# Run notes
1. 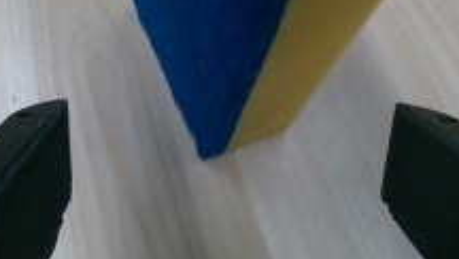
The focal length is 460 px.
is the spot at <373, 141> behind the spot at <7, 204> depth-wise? Yes
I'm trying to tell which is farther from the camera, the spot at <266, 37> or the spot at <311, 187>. The spot at <311, 187>
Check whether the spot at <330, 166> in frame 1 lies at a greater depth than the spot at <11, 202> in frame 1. Yes
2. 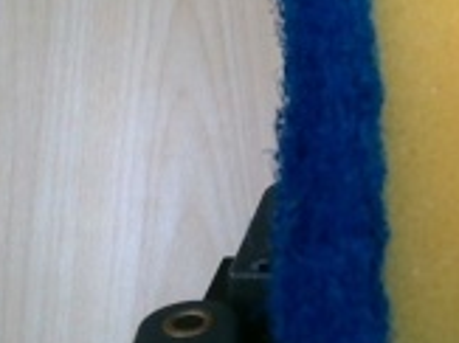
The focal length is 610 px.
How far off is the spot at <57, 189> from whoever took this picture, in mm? 215 mm
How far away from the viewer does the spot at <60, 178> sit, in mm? 217 mm
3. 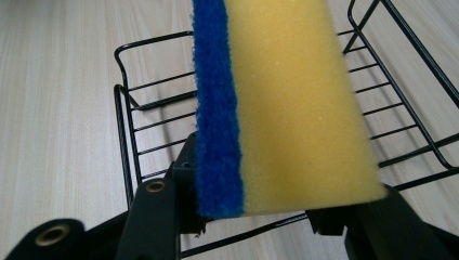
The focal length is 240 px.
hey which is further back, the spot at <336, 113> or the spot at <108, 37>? The spot at <108, 37>
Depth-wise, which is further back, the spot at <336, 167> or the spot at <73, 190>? The spot at <73, 190>
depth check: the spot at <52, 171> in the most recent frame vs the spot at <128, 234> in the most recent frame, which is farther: The spot at <52, 171> in the most recent frame
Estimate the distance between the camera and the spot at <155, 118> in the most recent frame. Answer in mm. 210 mm
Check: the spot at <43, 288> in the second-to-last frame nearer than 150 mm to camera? No
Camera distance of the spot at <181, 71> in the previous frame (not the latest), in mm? 224 mm
